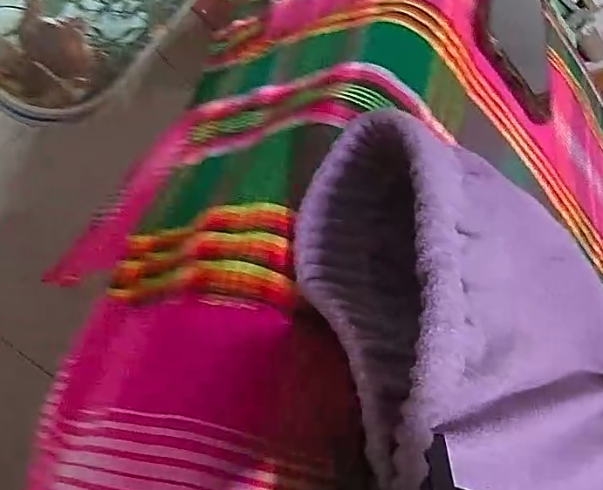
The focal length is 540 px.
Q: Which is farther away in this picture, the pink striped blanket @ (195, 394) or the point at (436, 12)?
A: point at (436, 12)
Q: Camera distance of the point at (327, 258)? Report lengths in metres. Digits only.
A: 0.145
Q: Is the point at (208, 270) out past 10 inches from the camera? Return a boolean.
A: False
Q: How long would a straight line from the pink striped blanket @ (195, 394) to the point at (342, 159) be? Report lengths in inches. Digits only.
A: 3.0
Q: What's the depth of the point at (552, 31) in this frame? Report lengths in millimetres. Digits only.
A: 393
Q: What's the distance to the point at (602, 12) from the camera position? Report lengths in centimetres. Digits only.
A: 109.7
